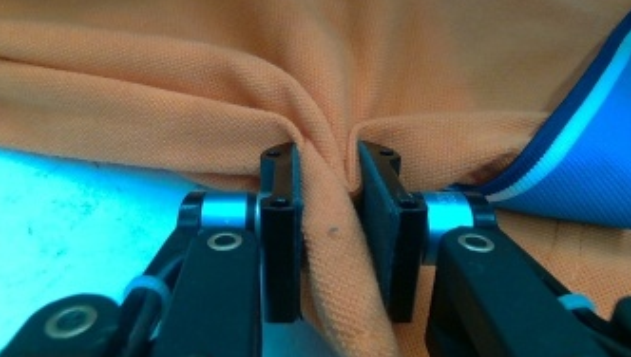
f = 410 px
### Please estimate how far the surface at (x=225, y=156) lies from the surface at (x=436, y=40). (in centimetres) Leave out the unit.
9.9

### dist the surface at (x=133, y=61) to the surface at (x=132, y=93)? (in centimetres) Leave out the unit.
1.2

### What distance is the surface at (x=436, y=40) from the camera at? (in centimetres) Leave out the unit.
16.3

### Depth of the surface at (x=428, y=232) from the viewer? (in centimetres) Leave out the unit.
8.4

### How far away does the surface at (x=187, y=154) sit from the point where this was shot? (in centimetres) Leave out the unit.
11.6

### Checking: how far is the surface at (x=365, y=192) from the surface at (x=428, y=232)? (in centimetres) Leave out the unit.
2.2

